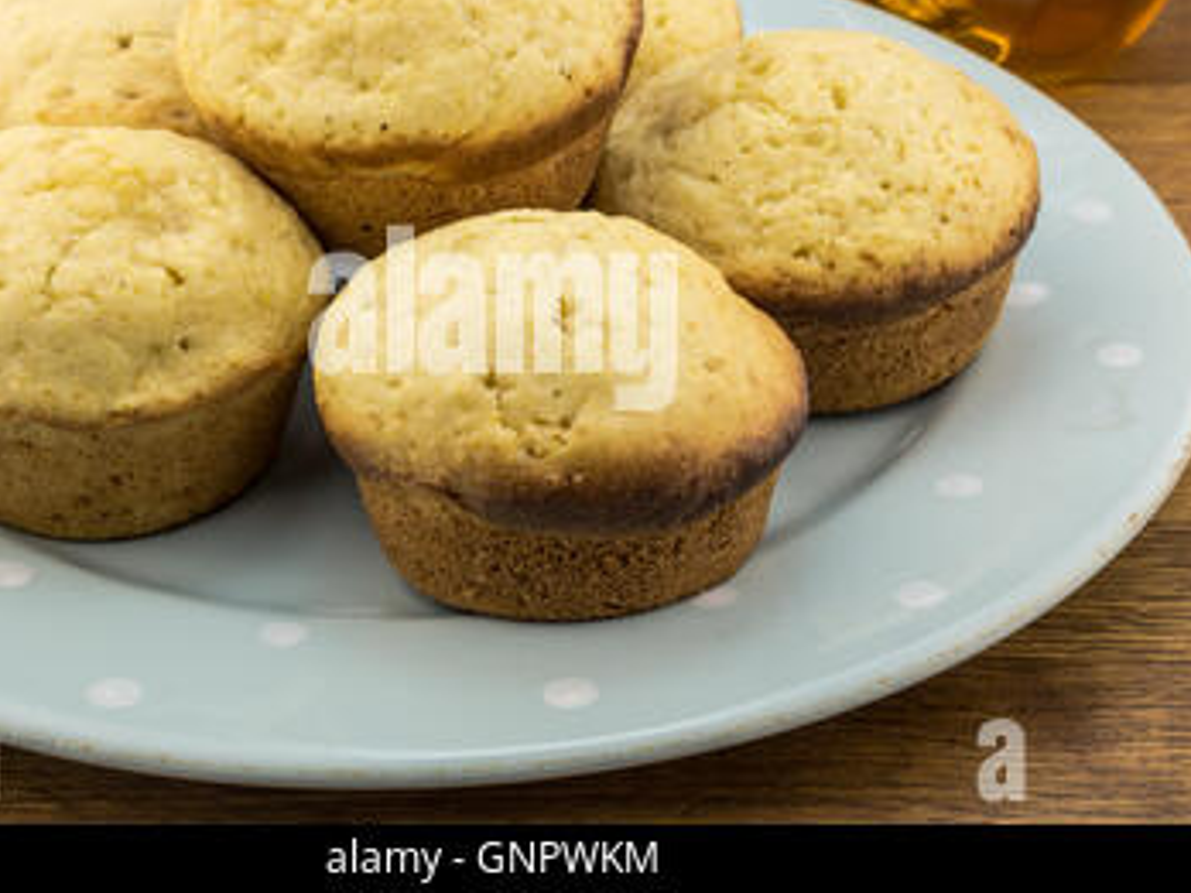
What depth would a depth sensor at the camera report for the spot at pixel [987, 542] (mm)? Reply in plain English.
In this image, the depth of the spot at pixel [987, 542] is roughly 433 millimetres.
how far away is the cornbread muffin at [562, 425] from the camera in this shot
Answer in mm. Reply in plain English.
Seen from the camera, the cornbread muffin at [562, 425] lies at a depth of 410 millimetres.
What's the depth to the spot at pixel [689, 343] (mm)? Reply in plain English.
The spot at pixel [689, 343] sits 417 millimetres from the camera.
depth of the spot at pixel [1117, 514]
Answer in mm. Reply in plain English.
Measured from the camera, the spot at pixel [1117, 514] is 433 millimetres away.
